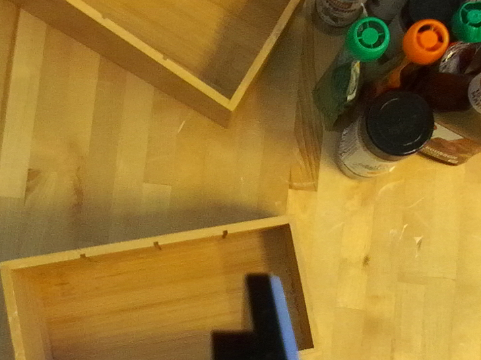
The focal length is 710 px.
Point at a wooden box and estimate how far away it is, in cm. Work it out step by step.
Position in the image: (118, 307)
Endpoints: (12, 340), (301, 288)
Size in pixels = √((301 - 12)² + (340 - 288)²) = 294 px
Physical size ≈ 26.5 cm
Distance = focal length × physical size / size in pixels = 710 × 26.5 / 294 = 64.0 cm
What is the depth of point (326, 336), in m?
0.676
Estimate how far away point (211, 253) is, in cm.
67.2
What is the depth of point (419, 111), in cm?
56.3
